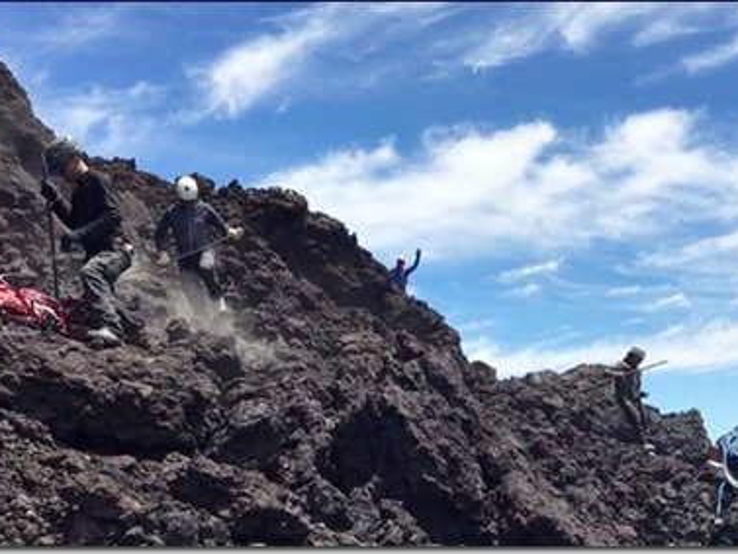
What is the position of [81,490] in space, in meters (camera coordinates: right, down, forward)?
(-2.17, 1.62, 9.53)

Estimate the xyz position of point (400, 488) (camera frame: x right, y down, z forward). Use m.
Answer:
(0.32, 2.13, 12.47)

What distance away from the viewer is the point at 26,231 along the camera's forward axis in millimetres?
14875

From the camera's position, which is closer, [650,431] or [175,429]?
[175,429]

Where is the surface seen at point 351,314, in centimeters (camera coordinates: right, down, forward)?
(-24, 50, 1682)

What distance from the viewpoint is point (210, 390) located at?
1134 centimetres

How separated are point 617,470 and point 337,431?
6.54m

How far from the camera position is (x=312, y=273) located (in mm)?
17735

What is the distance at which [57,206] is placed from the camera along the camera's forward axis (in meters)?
12.4

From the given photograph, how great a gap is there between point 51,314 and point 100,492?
281 centimetres

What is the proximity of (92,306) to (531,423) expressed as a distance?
7787mm

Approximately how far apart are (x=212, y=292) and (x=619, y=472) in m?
6.49

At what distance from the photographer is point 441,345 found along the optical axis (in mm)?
18141

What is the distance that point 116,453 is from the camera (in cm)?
1063

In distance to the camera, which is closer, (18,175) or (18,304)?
(18,304)

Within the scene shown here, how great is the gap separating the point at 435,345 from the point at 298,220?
2685 mm

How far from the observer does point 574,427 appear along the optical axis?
18397mm

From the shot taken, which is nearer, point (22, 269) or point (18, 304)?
point (18, 304)

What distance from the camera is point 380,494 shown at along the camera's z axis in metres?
12.2

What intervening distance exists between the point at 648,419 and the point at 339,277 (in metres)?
6.04

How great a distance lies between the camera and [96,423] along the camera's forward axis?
34.9 ft

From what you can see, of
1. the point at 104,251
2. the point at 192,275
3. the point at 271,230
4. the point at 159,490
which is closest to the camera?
the point at 159,490

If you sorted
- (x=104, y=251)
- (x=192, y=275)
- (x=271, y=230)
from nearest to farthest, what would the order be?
(x=104, y=251) → (x=192, y=275) → (x=271, y=230)
